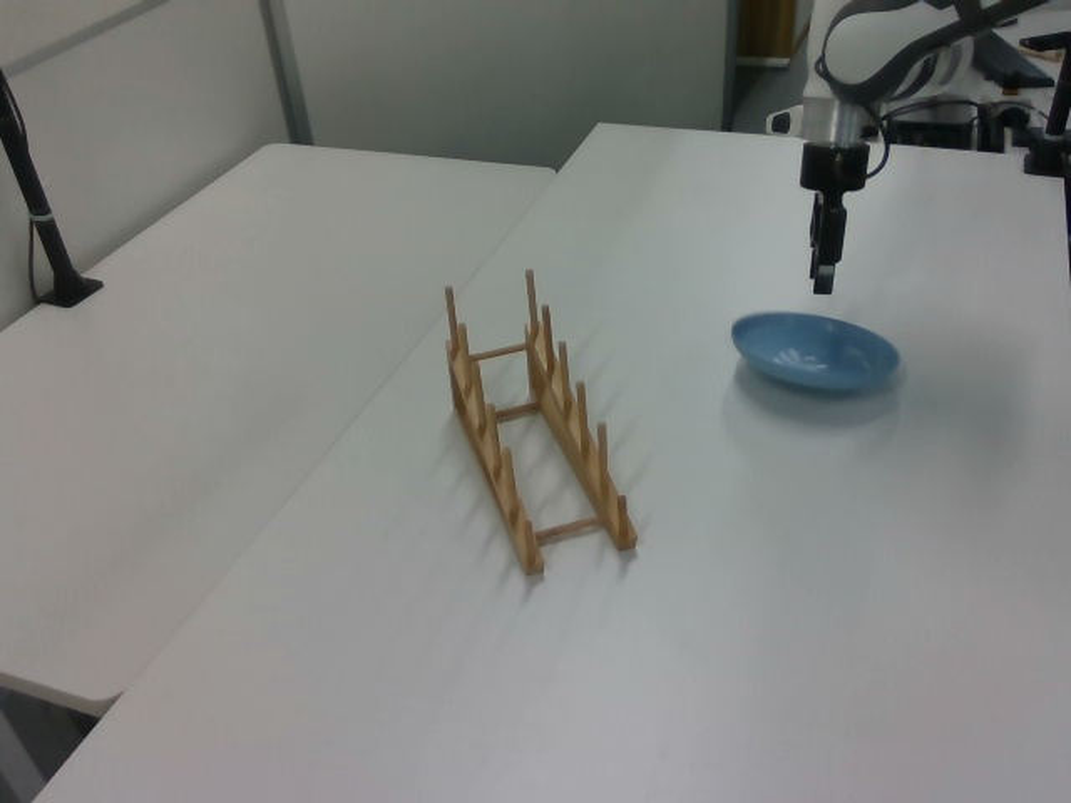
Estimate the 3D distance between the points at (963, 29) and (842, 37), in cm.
11.5
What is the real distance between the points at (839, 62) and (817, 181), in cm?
18.0
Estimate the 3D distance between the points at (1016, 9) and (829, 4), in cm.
23.9
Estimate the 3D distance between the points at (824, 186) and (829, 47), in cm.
18.6
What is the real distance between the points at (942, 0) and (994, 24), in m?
0.052
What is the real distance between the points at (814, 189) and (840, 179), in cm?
3.2
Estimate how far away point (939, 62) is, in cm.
104.0
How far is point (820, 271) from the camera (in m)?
1.204
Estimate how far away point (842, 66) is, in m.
1.021
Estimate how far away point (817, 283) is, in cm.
121.2
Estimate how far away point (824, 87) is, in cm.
114.1
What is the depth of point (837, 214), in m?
1.155
